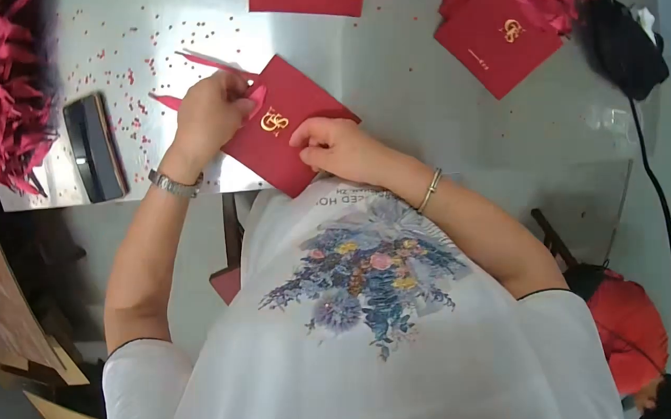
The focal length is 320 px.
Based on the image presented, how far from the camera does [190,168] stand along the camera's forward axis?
0.30 metres

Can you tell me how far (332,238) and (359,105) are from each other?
73.1cm

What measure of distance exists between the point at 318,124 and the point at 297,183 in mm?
88

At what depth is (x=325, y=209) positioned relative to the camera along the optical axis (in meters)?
0.36

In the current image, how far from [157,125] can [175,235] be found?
176mm

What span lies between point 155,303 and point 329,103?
31.0 centimetres

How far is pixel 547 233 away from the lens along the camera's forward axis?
134.3cm

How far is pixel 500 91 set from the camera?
16.03 inches

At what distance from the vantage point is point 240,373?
0.637 ft

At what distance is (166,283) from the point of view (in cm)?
30.4

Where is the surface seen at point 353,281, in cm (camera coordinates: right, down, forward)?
(1.5, 6.0, 26.4)

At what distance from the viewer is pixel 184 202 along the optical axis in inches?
12.18

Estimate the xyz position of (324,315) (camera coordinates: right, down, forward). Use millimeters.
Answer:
(-8, 79, 232)

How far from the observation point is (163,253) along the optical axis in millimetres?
290

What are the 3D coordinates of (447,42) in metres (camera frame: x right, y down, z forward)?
(0.154, -0.225, 0.376)

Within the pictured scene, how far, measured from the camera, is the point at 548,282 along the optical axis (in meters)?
0.28
